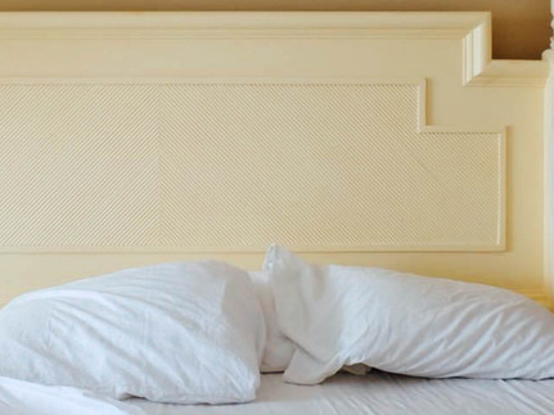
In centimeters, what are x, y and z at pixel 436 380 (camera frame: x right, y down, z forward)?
(35, 38, 227)

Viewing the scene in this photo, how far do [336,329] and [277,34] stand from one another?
83 cm

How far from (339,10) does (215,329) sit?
3.42ft

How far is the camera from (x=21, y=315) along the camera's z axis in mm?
2118

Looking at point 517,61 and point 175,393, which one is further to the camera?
point 517,61

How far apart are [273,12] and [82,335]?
107 centimetres

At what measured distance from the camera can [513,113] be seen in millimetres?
2722

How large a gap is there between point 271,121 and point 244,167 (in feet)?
0.47

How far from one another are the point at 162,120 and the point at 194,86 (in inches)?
4.9

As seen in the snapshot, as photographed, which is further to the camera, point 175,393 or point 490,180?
point 490,180

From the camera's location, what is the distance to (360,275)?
2330 mm

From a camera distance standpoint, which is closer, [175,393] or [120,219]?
[175,393]

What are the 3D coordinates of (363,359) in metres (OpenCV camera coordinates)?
(0.18, 0.32, 2.16)

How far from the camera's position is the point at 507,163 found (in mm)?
2731

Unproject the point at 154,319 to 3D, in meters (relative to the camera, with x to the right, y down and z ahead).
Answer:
(-0.26, 0.24, 2.08)

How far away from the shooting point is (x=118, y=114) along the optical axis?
254 centimetres

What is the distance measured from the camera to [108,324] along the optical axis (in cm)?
207

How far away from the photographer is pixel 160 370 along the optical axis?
200cm

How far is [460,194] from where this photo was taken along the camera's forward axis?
2.71 meters

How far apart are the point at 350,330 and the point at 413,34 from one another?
0.89 meters

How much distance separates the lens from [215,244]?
8.58 ft
